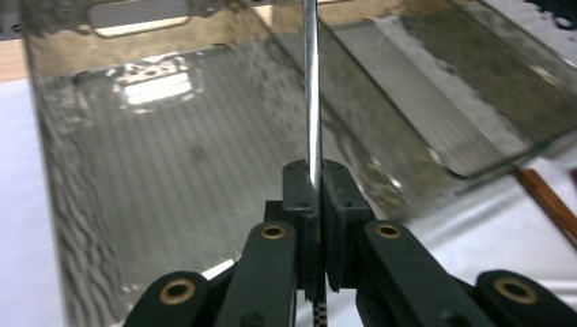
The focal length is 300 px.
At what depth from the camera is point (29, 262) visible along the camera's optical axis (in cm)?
18.1

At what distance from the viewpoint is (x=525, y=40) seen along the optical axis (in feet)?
0.896

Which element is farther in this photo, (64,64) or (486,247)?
(64,64)

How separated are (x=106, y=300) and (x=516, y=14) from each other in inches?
21.74

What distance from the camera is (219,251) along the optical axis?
20.0cm

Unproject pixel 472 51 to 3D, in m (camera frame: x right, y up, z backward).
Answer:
(0.178, 0.109, -0.284)

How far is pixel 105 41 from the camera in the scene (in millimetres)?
265

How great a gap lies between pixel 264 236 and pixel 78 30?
280 millimetres

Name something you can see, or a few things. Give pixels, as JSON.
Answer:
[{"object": "rod", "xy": [310, 87]}]

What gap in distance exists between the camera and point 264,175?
0.237 meters

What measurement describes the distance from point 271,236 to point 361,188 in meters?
0.120

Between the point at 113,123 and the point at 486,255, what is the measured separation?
1.041ft

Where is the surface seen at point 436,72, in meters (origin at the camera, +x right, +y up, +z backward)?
(0.164, 0.101, -0.327)

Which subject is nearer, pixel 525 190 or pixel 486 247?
pixel 486 247

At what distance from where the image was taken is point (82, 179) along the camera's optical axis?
0.594 feet

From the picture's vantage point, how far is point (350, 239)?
7.8 cm

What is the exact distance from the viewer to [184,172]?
0.751ft
